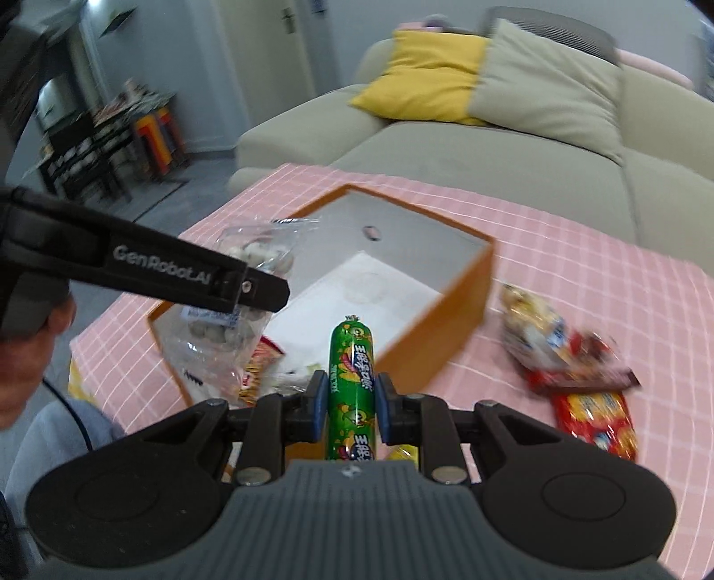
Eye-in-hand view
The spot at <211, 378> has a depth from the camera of 16.8 centimetres.
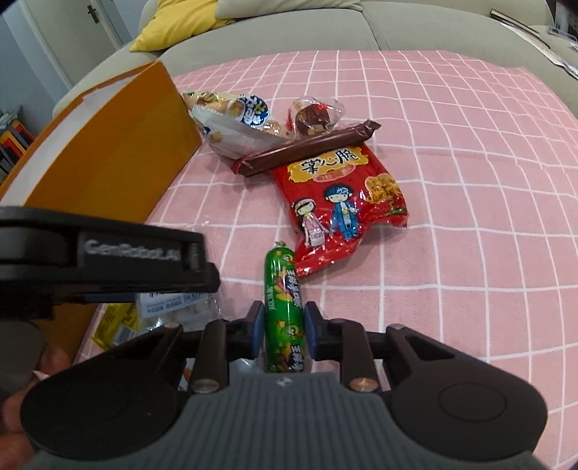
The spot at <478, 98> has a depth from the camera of 24.9 centimetres.
